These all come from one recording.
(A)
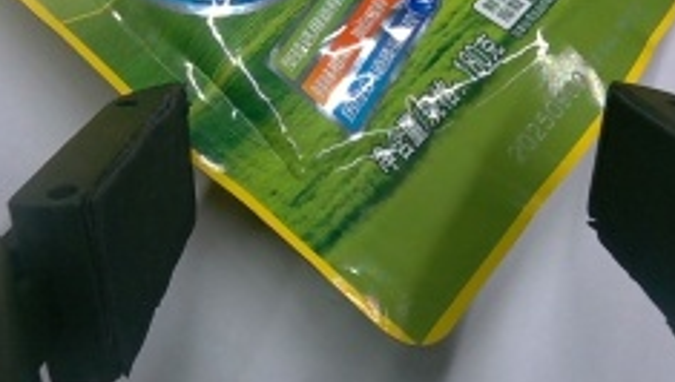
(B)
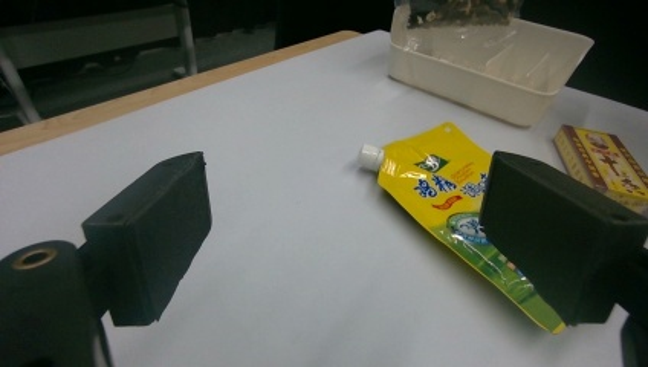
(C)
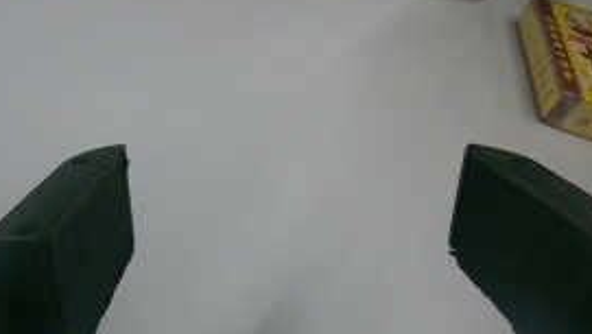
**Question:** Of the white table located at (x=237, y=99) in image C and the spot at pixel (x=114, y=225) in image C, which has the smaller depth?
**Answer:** The spot at pixel (x=114, y=225) in image C.

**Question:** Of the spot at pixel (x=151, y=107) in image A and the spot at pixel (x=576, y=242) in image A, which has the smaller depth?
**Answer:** The spot at pixel (x=151, y=107) in image A.

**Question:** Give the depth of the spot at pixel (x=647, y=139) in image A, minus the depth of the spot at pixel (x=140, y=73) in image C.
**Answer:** -14.5 cm.

